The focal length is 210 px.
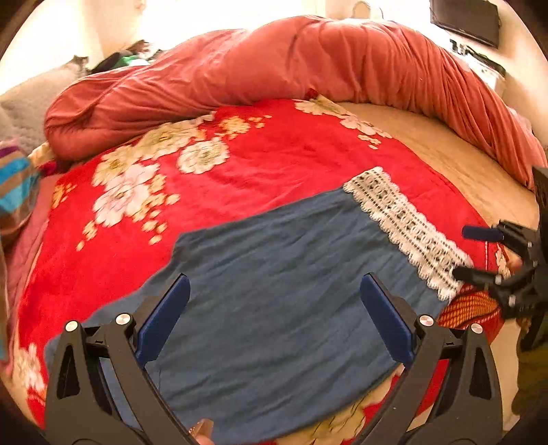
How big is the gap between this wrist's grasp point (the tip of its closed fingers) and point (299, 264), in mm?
91

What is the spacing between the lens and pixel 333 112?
1.568ft

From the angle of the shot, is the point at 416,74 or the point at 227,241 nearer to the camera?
the point at 227,241

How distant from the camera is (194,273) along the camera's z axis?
0.700ft

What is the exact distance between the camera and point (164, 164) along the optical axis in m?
0.37

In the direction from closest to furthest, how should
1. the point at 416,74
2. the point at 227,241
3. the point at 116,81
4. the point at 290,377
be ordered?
the point at 290,377, the point at 227,241, the point at 416,74, the point at 116,81

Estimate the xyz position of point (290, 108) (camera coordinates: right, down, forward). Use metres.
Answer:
(0.043, -0.284, 0.485)

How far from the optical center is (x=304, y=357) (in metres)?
0.15

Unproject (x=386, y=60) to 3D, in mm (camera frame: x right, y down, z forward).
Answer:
(323, -457, 411)

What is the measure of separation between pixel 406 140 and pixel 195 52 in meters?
0.66

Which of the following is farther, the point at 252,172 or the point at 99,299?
the point at 252,172

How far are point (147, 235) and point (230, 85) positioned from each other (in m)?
0.43

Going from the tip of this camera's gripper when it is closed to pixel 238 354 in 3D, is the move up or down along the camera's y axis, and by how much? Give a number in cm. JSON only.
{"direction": "down", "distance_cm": 8.7}

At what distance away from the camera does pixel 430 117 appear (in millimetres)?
501

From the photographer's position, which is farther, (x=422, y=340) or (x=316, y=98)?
(x=316, y=98)

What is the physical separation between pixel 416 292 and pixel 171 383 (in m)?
0.26

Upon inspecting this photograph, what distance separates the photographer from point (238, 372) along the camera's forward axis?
14.9cm

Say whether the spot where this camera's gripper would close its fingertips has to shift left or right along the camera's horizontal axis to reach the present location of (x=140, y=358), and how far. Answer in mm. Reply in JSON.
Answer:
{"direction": "left", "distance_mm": 48}

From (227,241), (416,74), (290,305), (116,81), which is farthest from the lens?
(116,81)

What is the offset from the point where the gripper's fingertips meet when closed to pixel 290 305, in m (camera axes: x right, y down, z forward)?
(0.016, 0.046, 0.058)

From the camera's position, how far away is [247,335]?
0.565ft

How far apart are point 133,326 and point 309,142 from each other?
0.39 m

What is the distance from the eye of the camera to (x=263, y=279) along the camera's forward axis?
20.8 cm

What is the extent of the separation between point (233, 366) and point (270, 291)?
83 mm

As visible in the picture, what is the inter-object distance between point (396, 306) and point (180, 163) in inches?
15.81

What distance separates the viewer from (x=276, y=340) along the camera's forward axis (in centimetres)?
16.7

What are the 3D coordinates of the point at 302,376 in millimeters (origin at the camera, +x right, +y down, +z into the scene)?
(25, 133, 143)
